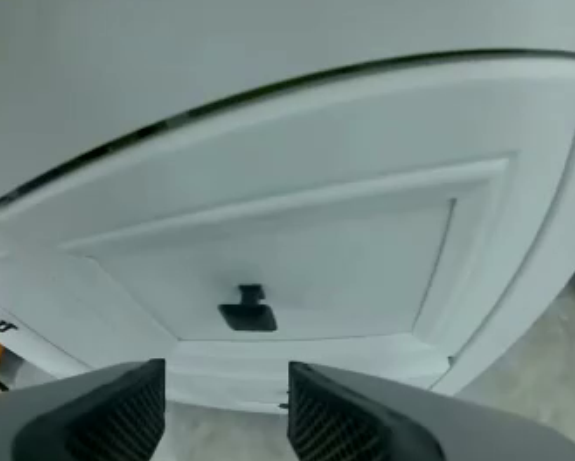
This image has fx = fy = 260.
**Is it more than 2 inches from the camera to the point at (x=21, y=221)? Yes or no?**
yes

**Camera distance of the point at (x=99, y=272)? No need to be exact. Tell me briefly.**
Roughly 5 inches from the viewpoint.

**Where along the depth axis is the small black pull handle at (x=247, y=308), counting from the camera? No need to be exact. Tell me briefly.**
Somewhere near 6 inches.

**The point at (x=247, y=220) or the point at (x=370, y=317): which one is farther away from the camera? Answer in a sentence.**
It's the point at (x=370, y=317).

**what is distance of the point at (x=191, y=206) to the camera
No need to be exact. Tell me briefly.**
About 4 inches from the camera.

**How much is the distance from the point at (x=99, y=272) to the small black pull handle at (x=247, y=308)? No need to be exact. Answer in a sentence.**
It comes to 4 inches.

**From where this photo was taken, how far away is the point at (x=112, y=157)? No need to be exact. Tell me briefly.**
Depth: 3 inches.

**Give the depth of the point at (x=454, y=324) relative to the camera. No need to be exact. Answer in a sentence.**
That's 7 inches.

